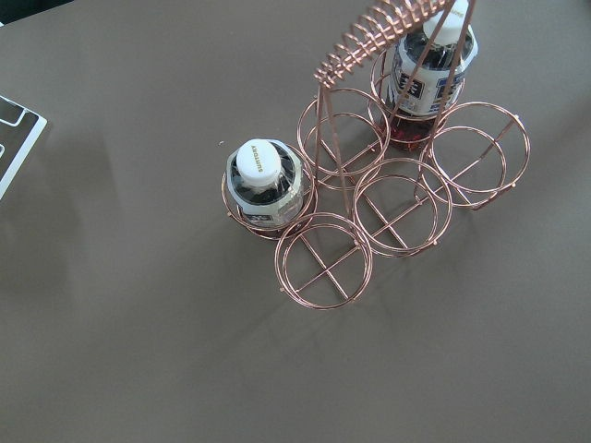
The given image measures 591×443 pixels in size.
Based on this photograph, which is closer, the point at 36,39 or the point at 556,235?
the point at 556,235

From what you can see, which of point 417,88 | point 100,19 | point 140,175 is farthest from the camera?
point 100,19

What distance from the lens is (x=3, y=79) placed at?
0.581m

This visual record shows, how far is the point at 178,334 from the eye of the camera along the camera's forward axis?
49.5 centimetres

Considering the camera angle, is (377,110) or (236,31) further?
(236,31)

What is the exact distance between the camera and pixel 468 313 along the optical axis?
0.470m

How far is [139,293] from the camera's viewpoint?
0.508 meters

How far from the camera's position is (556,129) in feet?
1.634

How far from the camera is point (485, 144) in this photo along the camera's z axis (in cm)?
50.3

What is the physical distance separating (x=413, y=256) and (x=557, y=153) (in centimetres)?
20.5

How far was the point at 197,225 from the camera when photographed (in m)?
0.517

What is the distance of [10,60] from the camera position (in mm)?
585

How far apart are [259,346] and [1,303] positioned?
0.324 meters

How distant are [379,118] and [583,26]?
273 mm

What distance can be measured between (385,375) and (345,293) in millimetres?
97

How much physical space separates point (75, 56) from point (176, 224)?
0.915ft

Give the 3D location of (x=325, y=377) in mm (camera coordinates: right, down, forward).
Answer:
(32, 168, 472)

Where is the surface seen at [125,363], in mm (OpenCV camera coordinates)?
(-197, 161, 495)

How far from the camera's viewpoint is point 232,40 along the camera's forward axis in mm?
559

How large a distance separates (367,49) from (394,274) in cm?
33.4

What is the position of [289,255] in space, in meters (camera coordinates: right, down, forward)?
(-0.008, 0.036, 0.500)

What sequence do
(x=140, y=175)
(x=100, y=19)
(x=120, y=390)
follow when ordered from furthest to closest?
(x=100, y=19) → (x=140, y=175) → (x=120, y=390)
